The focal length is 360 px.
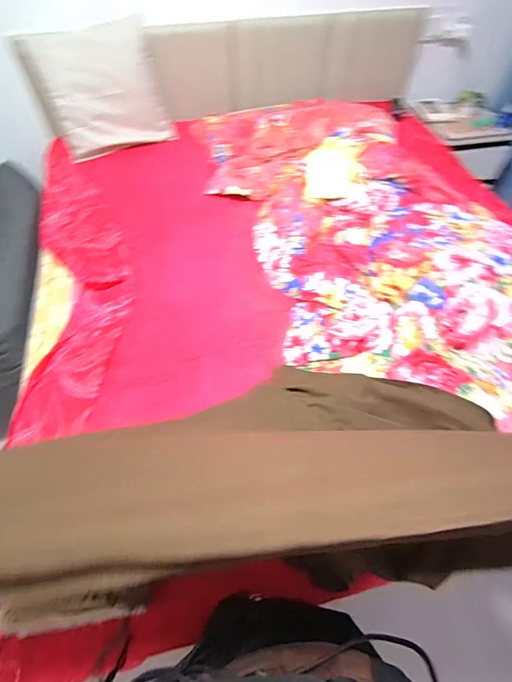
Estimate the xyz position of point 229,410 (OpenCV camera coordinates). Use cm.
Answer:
(-5.5, 14.4, 75.5)

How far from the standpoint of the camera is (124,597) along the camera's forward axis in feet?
2.01

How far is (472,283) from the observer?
966 mm

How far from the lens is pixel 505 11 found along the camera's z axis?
1664 millimetres

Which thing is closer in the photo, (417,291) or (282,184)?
(417,291)

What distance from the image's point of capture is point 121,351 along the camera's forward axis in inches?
41.12

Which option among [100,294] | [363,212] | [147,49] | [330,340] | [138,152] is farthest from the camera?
[138,152]

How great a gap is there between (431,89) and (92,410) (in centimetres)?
215.9

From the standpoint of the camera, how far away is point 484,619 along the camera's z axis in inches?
44.29

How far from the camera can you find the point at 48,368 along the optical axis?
0.98 m

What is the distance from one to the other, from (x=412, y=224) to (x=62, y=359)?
112.4 cm

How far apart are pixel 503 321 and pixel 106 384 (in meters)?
1.07

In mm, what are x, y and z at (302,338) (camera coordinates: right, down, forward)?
(133, -6, 1036)

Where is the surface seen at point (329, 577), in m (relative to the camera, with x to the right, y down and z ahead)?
(0.146, 0.473, 0.722)

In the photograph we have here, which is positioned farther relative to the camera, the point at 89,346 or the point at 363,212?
the point at 363,212

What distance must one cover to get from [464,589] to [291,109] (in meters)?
1.85

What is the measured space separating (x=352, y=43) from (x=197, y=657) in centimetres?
218.5

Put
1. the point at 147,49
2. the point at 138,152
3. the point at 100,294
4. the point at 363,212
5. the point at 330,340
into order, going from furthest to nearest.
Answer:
the point at 138,152
the point at 147,49
the point at 363,212
the point at 100,294
the point at 330,340

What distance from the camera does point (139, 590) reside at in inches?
24.89

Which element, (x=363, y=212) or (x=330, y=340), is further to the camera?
(x=363, y=212)

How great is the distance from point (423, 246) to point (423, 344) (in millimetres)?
290

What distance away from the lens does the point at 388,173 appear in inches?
49.52

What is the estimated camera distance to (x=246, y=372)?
1.01 metres
